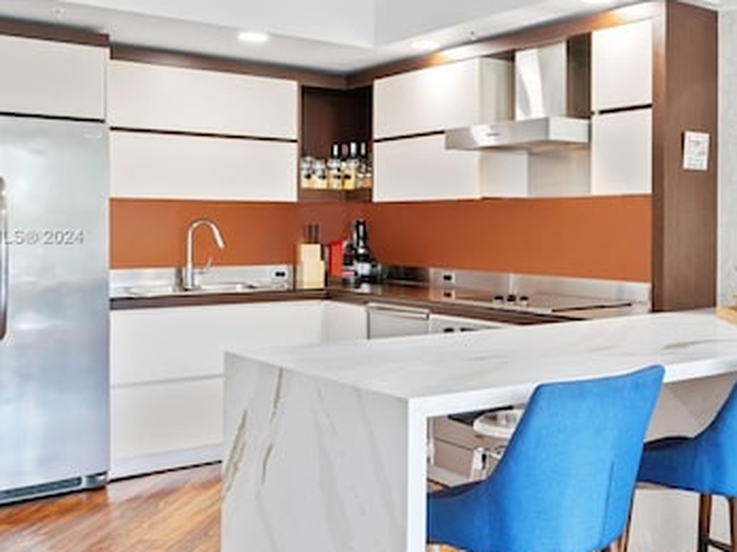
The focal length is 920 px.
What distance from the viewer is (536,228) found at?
15.9 feet

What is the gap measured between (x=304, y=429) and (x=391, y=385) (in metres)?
0.27

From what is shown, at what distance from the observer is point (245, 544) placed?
2.25 metres

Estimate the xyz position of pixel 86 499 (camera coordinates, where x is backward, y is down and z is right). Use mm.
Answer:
(-4524, 1033, -1290)

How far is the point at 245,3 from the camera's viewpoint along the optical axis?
450cm

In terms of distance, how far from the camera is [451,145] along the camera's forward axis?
456 centimetres

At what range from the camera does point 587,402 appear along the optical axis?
70.7 inches

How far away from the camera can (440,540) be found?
1.94 meters

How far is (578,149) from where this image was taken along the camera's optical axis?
433 centimetres

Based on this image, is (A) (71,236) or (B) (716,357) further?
(A) (71,236)

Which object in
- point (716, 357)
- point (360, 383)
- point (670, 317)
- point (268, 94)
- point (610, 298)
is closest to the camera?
point (360, 383)

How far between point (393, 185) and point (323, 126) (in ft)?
3.02

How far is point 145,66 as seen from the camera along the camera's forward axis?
5057 mm

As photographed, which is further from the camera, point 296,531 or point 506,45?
point 506,45

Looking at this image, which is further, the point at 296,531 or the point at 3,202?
the point at 3,202

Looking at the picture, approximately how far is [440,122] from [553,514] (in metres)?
3.37

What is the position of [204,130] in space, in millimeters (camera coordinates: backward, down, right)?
(-5230, -809, -893)

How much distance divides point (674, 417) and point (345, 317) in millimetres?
2466

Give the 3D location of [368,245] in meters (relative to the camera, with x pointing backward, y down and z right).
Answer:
(-6.10, -0.20, 0.01)

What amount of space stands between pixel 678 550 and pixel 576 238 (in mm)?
1883

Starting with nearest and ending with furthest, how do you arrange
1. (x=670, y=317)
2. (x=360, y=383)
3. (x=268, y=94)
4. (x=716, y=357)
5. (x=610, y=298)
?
1. (x=360, y=383)
2. (x=716, y=357)
3. (x=670, y=317)
4. (x=610, y=298)
5. (x=268, y=94)

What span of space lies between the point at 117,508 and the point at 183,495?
0.30 meters

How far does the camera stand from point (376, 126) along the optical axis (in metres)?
5.44
